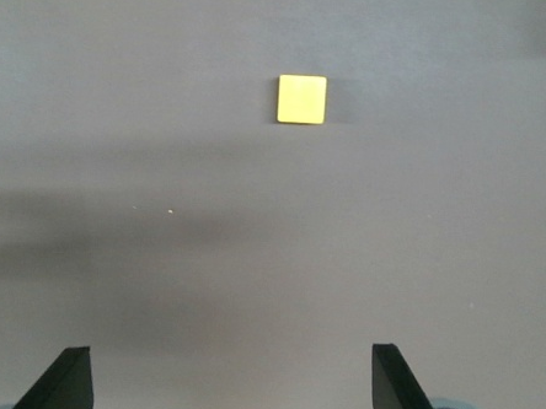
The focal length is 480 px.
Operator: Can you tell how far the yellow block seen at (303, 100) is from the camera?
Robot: 19.7 in.
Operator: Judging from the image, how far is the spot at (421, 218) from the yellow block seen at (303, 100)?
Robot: 8.1 in.
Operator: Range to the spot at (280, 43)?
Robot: 21.0 in.
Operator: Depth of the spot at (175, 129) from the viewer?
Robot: 22.0 in.
